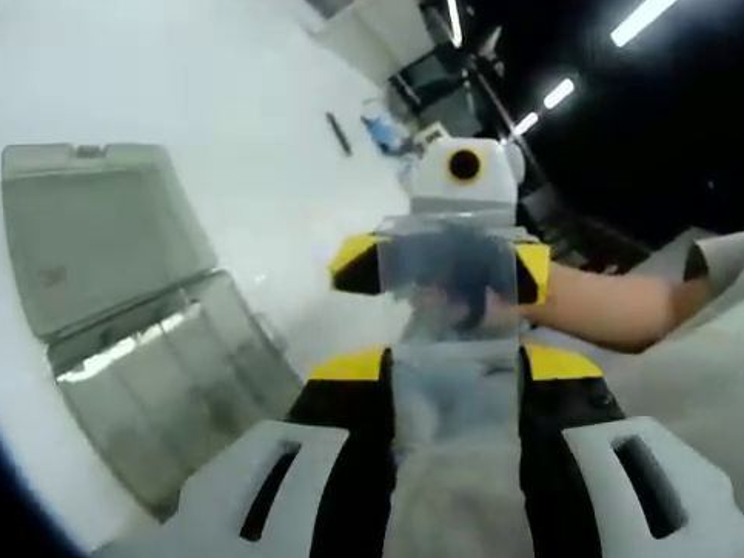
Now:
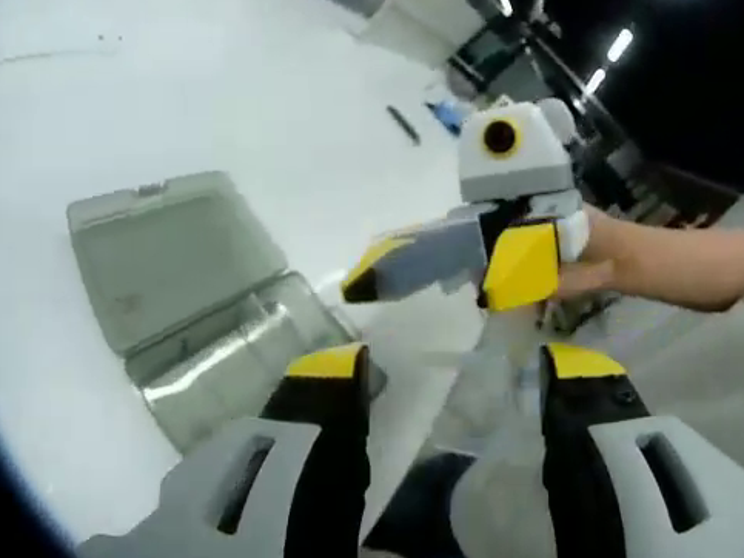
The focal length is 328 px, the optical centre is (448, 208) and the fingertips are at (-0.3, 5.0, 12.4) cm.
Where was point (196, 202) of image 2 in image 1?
[131, 174]
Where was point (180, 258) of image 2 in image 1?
[109, 234]
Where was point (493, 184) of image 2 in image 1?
[447, 206]
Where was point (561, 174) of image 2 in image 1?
[509, 208]
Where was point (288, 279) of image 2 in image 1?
[217, 278]
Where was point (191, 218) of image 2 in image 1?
[124, 191]
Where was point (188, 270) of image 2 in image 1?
[115, 250]
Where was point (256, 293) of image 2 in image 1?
[184, 288]
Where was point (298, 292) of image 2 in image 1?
[225, 292]
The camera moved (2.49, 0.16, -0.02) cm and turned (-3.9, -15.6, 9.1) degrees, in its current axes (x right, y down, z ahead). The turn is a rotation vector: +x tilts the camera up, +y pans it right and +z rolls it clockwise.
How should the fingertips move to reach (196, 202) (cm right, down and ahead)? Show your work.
Match in image 1: (131, 174)
Lens distortion: too large to triangulate
Depth ≈ 22.5 cm
Right of the camera ≈ -22.1 cm
Down from the camera ≈ -0.5 cm
Offset = (right, down, depth) − fingertips = (-22.1, -0.5, 22.5) − (-0.3, 5.0, 12.4) = (-21.8, -5.5, 10.1) cm
Is that point where the fingertips would close? no
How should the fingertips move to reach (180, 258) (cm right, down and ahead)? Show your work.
Match in image 1: (109, 234)
Lens distortion: too large to triangulate
Depth ≈ 18.9 cm
Right of the camera ≈ -20.7 cm
Down from the camera ≈ 3.9 cm
Offset = (right, down, depth) − fingertips = (-20.7, 3.9, 18.9) − (-0.3, 5.0, 12.4) = (-20.4, -1.1, 6.5) cm
Is that point where the fingertips would close? no
